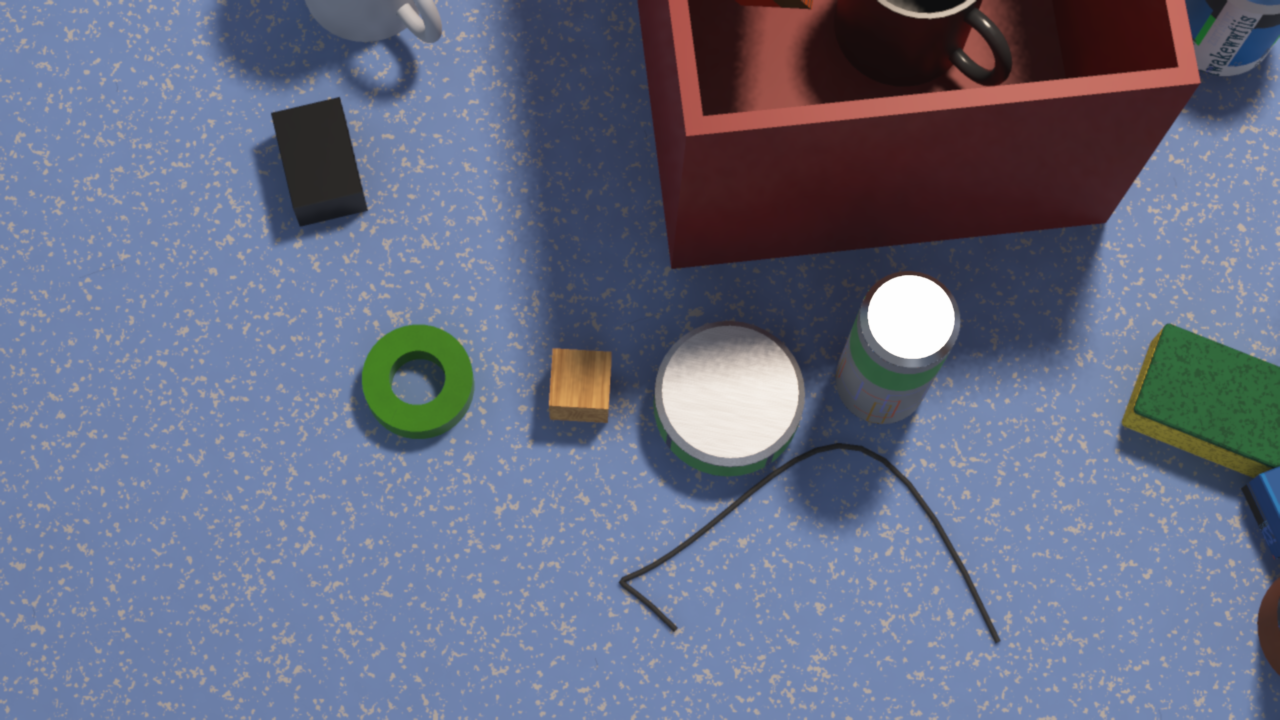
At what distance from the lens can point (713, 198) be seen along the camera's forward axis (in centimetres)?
124.2

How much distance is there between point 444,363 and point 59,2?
331 mm

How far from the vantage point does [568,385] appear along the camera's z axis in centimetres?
130.3

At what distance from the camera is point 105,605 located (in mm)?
1298

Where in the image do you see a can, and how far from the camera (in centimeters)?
(897, 346), 120.8 centimeters

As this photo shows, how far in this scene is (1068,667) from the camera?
1.30 metres

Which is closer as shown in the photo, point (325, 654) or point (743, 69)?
point (325, 654)

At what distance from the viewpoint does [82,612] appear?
129.7cm

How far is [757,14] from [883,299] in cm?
26.1

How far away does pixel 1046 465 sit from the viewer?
133.1cm

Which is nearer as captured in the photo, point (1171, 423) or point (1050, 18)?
point (1171, 423)

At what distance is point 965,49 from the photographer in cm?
139.4

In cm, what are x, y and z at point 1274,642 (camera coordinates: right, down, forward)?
(35.2, 15.7, 128.1)

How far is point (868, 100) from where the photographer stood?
3.779 feet

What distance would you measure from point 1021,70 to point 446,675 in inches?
19.58

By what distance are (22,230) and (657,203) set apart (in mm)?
373

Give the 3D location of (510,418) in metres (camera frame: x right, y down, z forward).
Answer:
(-0.075, 0.034, 1.331)
